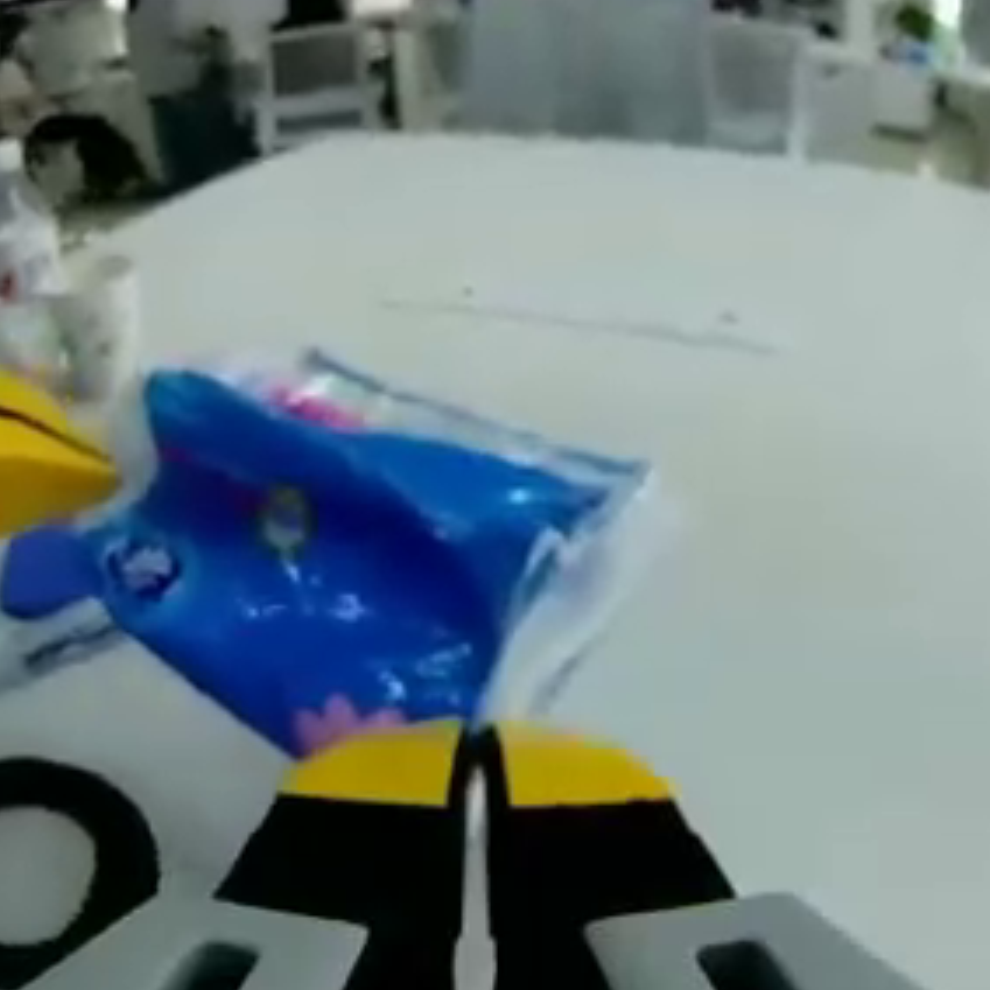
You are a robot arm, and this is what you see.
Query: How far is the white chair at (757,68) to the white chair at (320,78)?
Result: 173.3 centimetres.
